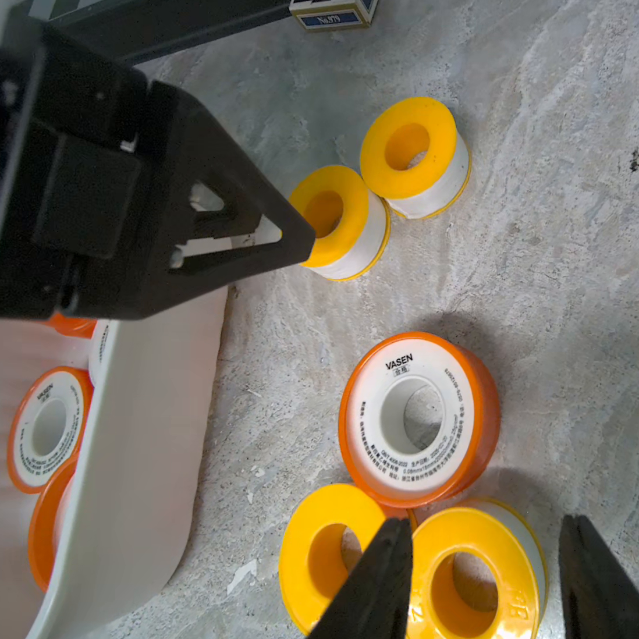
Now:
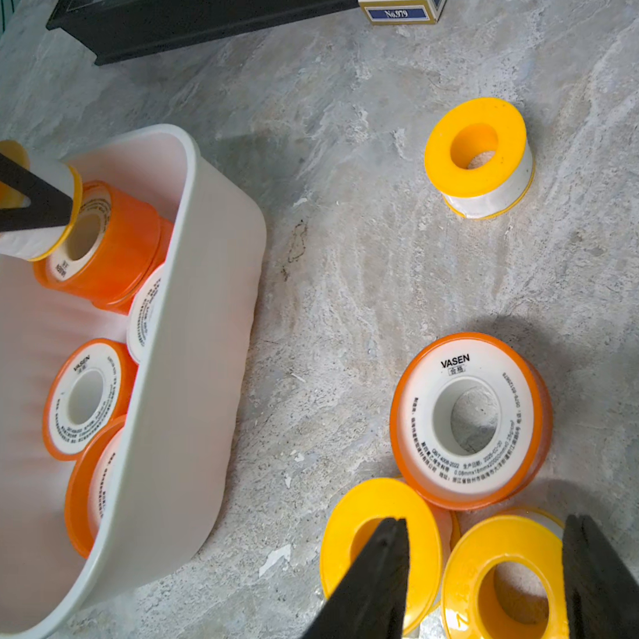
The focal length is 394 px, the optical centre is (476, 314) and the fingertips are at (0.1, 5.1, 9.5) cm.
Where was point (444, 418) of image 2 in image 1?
[396, 419]
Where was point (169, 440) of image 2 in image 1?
[125, 469]
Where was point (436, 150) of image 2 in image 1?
[371, 154]
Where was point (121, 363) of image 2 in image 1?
[83, 391]
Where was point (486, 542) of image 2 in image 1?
[437, 536]
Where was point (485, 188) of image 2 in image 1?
[420, 188]
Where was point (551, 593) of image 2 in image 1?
[500, 578]
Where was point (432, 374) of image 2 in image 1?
[377, 377]
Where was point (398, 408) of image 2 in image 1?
[346, 413]
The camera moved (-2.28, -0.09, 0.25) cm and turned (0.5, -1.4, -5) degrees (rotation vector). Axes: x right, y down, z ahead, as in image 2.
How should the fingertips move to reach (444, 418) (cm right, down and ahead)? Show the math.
Match in image 1: (396, 419)
Lens distortion: small
Without the rotation = (396, 419) rotated by (-0.5, 1.4, 5) degrees = (397, 415)
Disparity in x = 397 − 444 = -47 px
Pixels from centre = 397 − 476 = -79 px
Depth = (focal length × move right − pixels from centre × move ahead) / disparity = (394 × (-2.28) − (-79) × 0.25) / (-47) = (-898.32 − (-19.75)) / (-47) = -878.57 / (-47) = 18.7 cm
Right of the camera ≈ -1.5 cm
Down from the camera ≈ 4.6 cm
From the fingertips = (right, down, depth) − fingertips = (-1.5, 4.6, 18.7) − (0.1, 5.1, 9.5) = (-1.6, -0.5, 9.2) cm
Would the fingertips close on that exact spot? no
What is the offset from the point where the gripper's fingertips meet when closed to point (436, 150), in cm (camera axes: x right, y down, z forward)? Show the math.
Match in image 1: (371, 154)
Lens distortion: small
Without the rotation = (371, 154) rotated by (-0.5, 1.4, 5) degrees = (396, 151)
Disparity in x = 396 − 436 = -40 px
Pixels from centre = 396 − 476 = -80 px
Depth = (focal length × move right − pixels from centre × move ahead) / disparity = (394 × (-2.28) − (-80) × 0.25) / (-40) = (-898.32 − (-20)) / (-40) = -878.32 / (-40) = 22.0 cm
Right of the camera ≈ -2.2 cm
Down from the camera ≈ -8.5 cm
From the fingertips = (right, down, depth) − fingertips = (-2.2, -8.5, 22.0) − (0.1, 5.1, 9.5) = (-2.3, -13.6, 12.5) cm
Would the fingertips close on that exact spot? no
